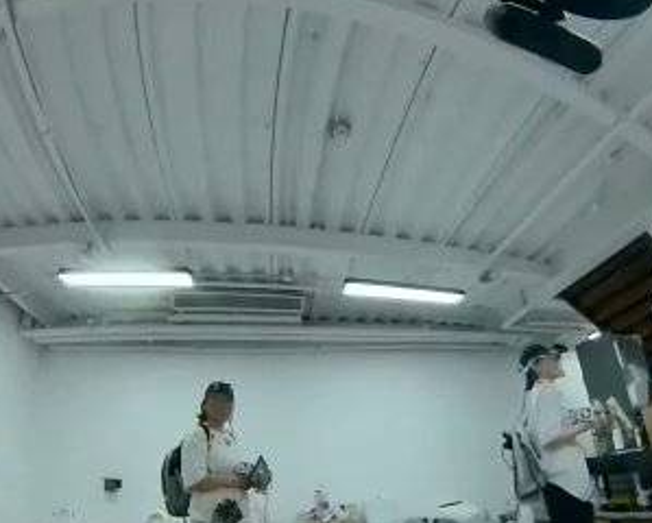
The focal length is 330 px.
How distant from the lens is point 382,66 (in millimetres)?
1676

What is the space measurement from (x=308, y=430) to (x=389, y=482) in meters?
1.03

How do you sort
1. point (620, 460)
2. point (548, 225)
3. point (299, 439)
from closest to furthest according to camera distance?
point (620, 460) → point (548, 225) → point (299, 439)

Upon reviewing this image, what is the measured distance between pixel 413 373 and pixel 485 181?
7.901 ft

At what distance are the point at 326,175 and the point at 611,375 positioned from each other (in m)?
2.96

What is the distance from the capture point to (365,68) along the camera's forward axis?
169.9 cm

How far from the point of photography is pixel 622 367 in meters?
2.02

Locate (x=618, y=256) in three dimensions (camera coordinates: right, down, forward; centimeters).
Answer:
(279.8, -24.2, 246.8)

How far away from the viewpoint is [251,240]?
257.4cm

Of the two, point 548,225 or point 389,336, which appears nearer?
point 548,225

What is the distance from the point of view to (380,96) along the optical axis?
1.82 meters

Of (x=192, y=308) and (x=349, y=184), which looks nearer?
(x=349, y=184)

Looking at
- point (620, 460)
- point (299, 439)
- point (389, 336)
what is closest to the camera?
point (620, 460)

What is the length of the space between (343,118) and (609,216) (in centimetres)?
226.1

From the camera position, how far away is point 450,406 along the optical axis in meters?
3.44

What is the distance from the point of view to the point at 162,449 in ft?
9.73

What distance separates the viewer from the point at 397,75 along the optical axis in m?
1.71

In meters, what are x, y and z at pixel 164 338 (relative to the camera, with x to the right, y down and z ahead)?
(-1.649, 0.695, 3.321)

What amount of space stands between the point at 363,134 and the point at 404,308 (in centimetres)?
227.9

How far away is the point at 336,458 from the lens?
3018mm

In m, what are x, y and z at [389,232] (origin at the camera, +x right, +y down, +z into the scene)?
(0.503, -0.251, 2.729)

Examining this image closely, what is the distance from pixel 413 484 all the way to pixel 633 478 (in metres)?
2.26

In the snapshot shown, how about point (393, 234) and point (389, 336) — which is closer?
point (393, 234)
